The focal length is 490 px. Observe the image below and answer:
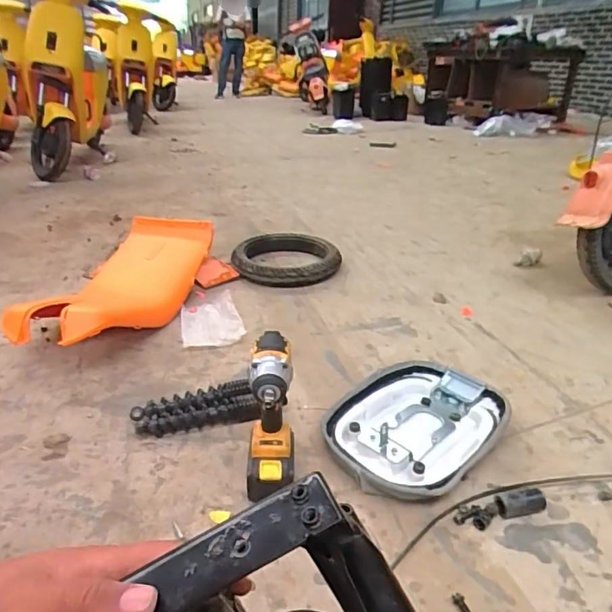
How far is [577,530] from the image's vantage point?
763 millimetres

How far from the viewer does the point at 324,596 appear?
658mm

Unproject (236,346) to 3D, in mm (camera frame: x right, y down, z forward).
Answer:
(-173, 101, 1206)

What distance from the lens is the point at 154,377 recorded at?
108.7 cm

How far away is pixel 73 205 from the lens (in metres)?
2.17

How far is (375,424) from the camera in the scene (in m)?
0.95

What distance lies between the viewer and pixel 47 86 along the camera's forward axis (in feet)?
7.69

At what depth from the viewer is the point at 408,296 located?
1.50 metres

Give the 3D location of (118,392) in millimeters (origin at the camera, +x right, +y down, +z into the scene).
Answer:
(-399, 185, 1027)

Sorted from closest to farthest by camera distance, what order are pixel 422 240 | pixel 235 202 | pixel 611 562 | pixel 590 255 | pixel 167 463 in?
pixel 611 562 → pixel 167 463 → pixel 590 255 → pixel 422 240 → pixel 235 202

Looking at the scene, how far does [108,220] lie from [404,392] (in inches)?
57.36

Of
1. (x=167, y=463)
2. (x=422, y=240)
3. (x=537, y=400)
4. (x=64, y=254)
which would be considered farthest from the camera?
(x=422, y=240)

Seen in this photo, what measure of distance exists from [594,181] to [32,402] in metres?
1.51

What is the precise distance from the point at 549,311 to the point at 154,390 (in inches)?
43.76

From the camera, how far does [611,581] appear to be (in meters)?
0.69

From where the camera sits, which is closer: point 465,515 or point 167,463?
point 465,515

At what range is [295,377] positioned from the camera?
1076 millimetres

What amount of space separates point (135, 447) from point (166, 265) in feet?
2.13

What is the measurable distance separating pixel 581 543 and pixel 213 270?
1.22 metres

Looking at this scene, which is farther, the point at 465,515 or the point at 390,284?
the point at 390,284

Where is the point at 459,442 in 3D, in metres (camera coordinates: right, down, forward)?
(0.285, 0.254, 0.909)

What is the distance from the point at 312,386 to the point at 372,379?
0.438 ft
